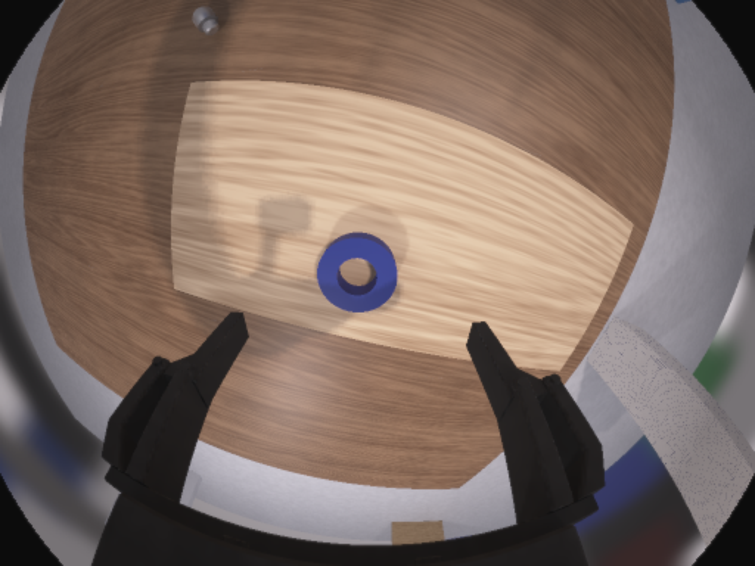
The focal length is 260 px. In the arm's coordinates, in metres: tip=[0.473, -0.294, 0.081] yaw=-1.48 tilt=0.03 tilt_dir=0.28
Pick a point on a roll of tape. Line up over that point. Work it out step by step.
Roll of tape: at (348, 291)
Spot straight below the gripper: (364, 254)
Error right in the picture ~ -0.012 m
Error up in the picture ~ -0.027 m
Picture right, in the arm's axes = (cos(yaw), sin(yaw)) = (cos(-1.48), sin(-1.48)) = (0.091, -0.996)
Picture up, in the arm's axes = (-sin(yaw), cos(yaw)) = (0.996, 0.091)
Move = error right * picture right + error up * picture up = -0.012 * (0.091, -0.996) + (-0.027) * (0.996, 0.091) = (-0.028, 0.009) m
New position = tip + move = (0.473, -0.294) + (-0.028, 0.009) = (0.445, -0.285) m
Length of the move = sqrt((-0.028)**2 + 0.009**2) = 0.029 m
Lined up before moving (within 0.02 m)? 0.029 >= 0.02, so no
